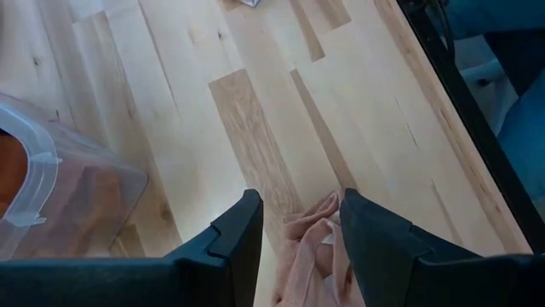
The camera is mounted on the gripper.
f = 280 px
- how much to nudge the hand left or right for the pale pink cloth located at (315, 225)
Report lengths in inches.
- 1.0 inches to the right.
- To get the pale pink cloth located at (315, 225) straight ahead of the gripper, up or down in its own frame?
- Down.
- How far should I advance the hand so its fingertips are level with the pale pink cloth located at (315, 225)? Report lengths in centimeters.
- Roughly 10.7 centimeters.
